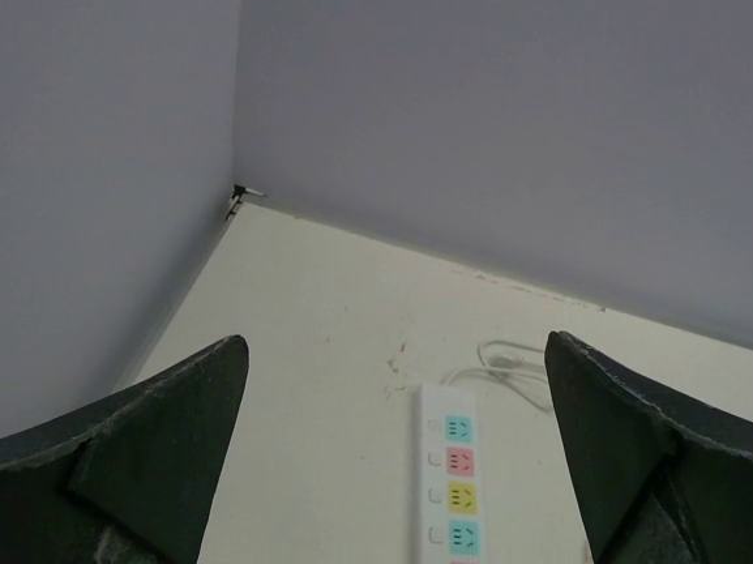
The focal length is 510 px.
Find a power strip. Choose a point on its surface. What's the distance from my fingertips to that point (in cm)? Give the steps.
Where the fingertips would meet: pixel (398, 339), depth ≈ 14.8 cm
Power strip: pixel (450, 499), depth ≈ 59.3 cm
Ahead = object depth - fingertip depth = 59.3 - 14.8 = 44.5 cm
Right of the fingertips ≈ 3.7 cm
Down from the fingertips ≈ 26.2 cm
Straight-line distance = sqrt(ahead^2 + right^2 + down^2) = sqrt(44.5^2 + 3.7^2 + 26.2^2) = 51.8 cm
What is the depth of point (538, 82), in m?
0.691
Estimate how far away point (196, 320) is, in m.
0.673
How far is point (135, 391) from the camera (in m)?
0.099
